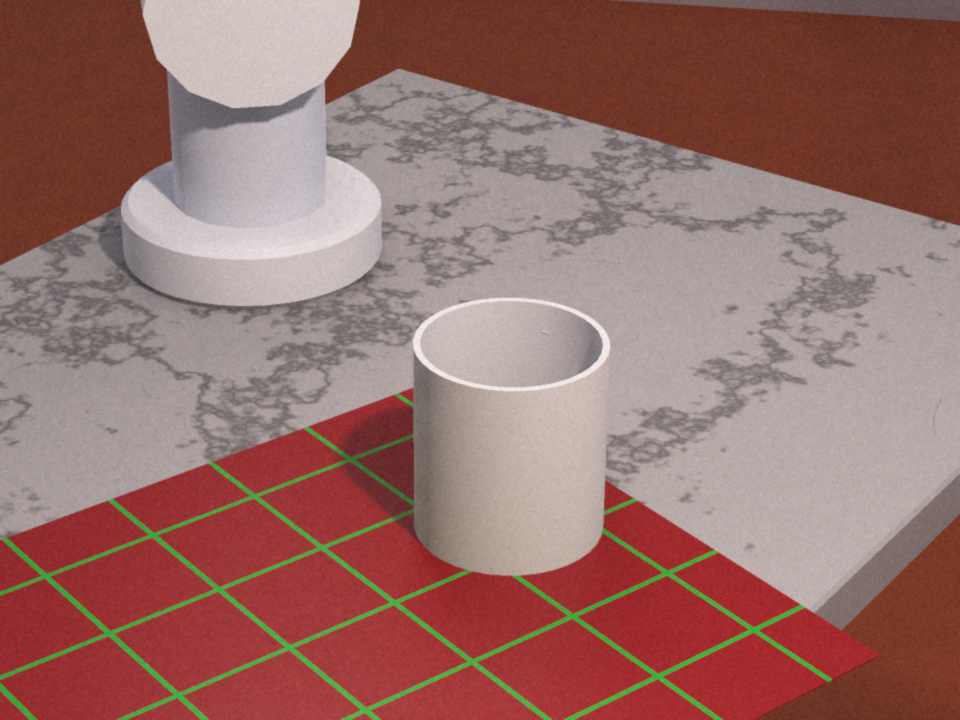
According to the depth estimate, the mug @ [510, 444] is 3.3 ft from the camera.
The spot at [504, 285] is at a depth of 4.2 ft.
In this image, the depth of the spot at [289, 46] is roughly 4.0 ft.
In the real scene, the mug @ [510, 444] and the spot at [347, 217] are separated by 1.0 ft, point to point.
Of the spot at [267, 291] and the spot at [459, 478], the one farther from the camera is the spot at [267, 291].
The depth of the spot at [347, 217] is 4.2 ft.
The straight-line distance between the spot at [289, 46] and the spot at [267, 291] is 0.4 ft.
